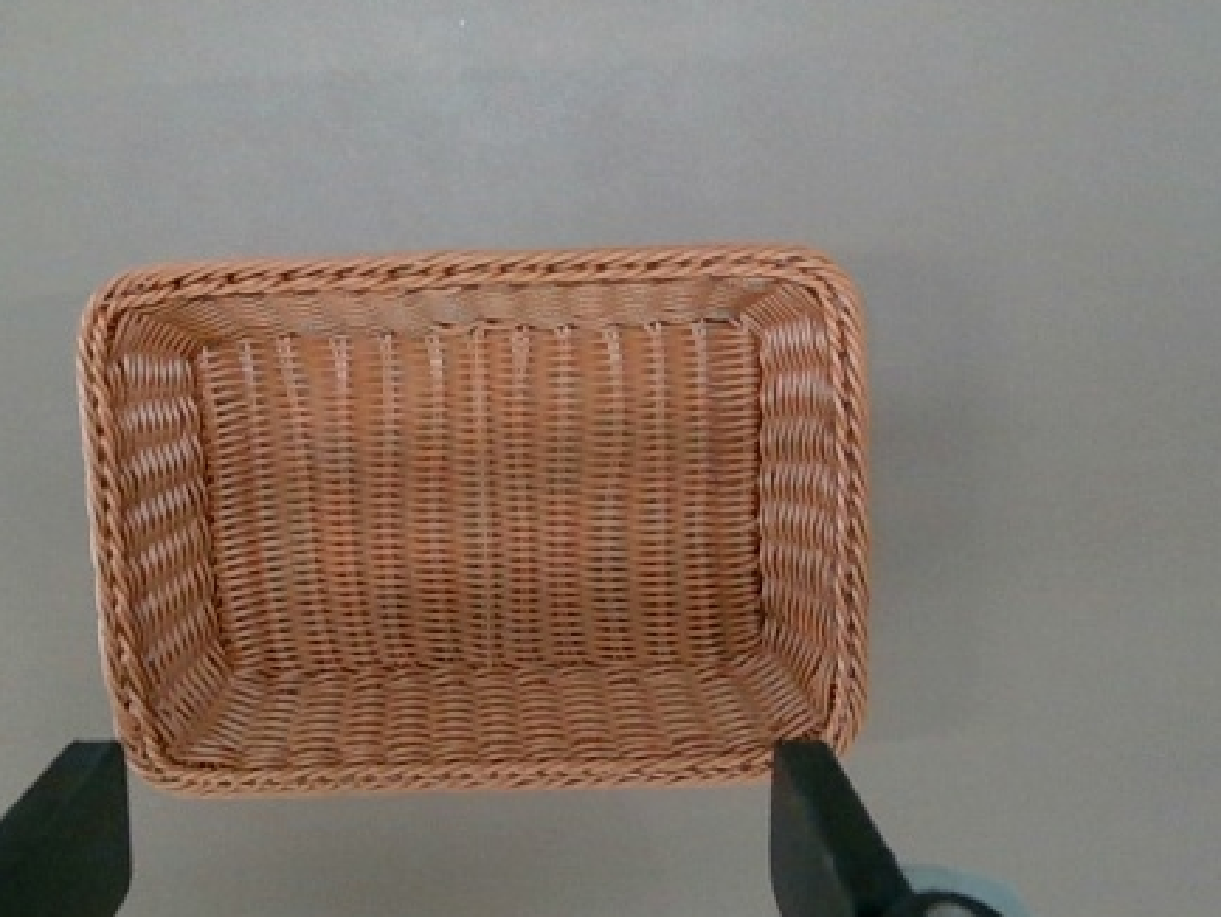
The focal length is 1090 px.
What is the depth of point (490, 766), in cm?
49.6
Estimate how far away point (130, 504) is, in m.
0.489
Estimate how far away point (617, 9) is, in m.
0.521
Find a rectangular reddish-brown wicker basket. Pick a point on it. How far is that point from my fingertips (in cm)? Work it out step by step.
Where the fingertips would meet: at (452, 764), depth ≈ 16.4 cm
Rectangular reddish-brown wicker basket: at (451, 521), depth ≈ 54.1 cm
Ahead = object depth − fingertip depth = 54.1 − 16.4 = 37.7 cm
Right of the fingertips ≈ -2.4 cm
Down from the fingertips ≈ 2.1 cm
Total distance = √(ahead² + right² + down²) = √(37.7² + (-2.4)² + 2.1²) = 37.8 cm
